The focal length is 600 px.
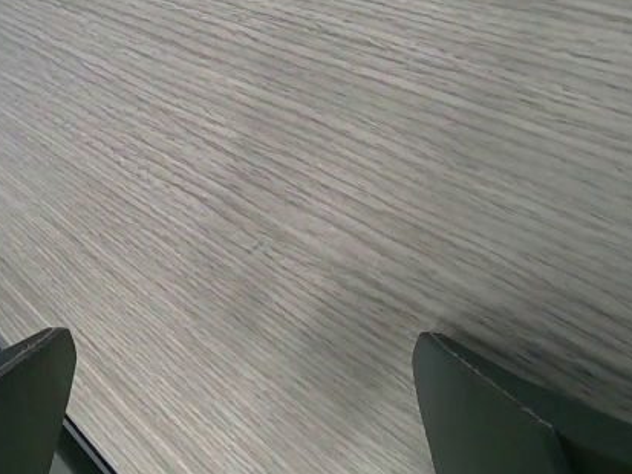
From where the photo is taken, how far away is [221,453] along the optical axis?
0.197 meters

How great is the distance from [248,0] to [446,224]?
0.311 ft

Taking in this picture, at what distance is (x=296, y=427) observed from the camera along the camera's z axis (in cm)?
17.9

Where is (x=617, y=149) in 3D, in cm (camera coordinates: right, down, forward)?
(6.1, -1.8, 13.1)

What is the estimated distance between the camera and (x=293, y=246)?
17.9 cm

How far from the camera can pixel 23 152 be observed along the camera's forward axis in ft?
0.884

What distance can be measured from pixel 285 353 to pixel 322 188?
51mm

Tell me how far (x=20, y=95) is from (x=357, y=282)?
0.198 meters

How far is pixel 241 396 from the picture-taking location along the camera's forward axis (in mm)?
191

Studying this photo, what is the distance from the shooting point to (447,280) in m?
0.152

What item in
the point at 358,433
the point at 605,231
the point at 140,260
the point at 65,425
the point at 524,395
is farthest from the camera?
the point at 65,425

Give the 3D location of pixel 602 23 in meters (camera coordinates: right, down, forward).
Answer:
(0.059, -0.044, 0.133)

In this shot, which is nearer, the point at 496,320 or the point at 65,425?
the point at 496,320

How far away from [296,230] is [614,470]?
4.62 inches

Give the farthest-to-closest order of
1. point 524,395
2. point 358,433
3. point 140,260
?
1. point 140,260
2. point 358,433
3. point 524,395

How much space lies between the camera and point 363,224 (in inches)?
6.51

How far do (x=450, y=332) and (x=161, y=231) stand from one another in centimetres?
11.1

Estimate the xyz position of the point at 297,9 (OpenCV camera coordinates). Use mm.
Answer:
(-6, -66, 178)

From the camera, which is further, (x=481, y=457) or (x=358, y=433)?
(x=358, y=433)

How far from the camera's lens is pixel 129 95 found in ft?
0.732

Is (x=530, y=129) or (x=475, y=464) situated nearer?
(x=475, y=464)

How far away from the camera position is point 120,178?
0.744ft

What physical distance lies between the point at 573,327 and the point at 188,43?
148 millimetres
